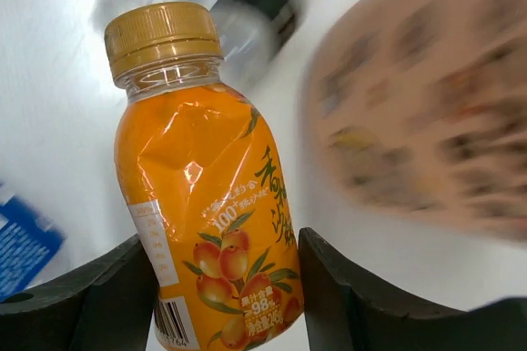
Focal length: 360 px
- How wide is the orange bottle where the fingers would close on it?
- 50 mm.
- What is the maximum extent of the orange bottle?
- 106 mm.
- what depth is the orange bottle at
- 103 mm.
